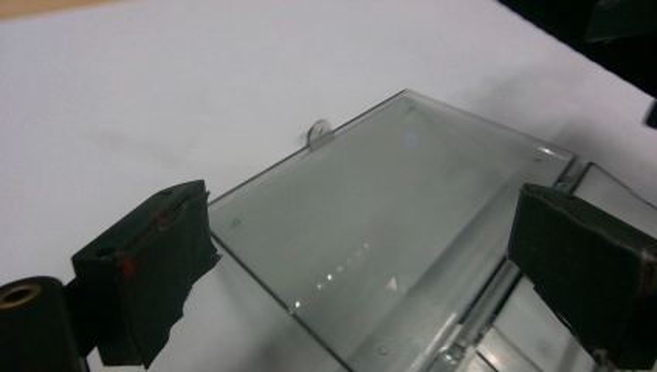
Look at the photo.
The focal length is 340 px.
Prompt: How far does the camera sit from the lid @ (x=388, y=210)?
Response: roughly 20.0 centimeters

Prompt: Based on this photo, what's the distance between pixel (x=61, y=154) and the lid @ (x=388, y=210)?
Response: roughly 18.0 centimeters

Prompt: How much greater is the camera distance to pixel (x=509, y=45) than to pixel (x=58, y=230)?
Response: roughly 20.5 centimeters

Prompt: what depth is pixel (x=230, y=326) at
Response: roughly 14.6 centimeters

